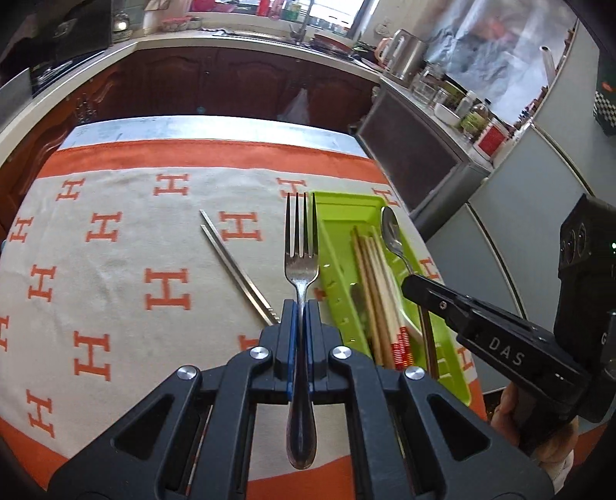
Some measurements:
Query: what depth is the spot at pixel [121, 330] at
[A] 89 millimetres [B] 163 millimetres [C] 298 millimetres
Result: B
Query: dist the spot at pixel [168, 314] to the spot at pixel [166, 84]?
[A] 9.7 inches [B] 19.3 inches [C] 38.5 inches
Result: C
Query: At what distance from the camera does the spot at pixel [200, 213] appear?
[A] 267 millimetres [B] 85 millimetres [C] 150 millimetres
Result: A
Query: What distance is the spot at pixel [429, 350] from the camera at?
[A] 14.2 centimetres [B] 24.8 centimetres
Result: A
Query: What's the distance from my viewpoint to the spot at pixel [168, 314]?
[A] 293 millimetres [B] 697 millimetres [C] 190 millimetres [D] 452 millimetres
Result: C
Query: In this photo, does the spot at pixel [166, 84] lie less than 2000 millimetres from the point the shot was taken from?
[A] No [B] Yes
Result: B
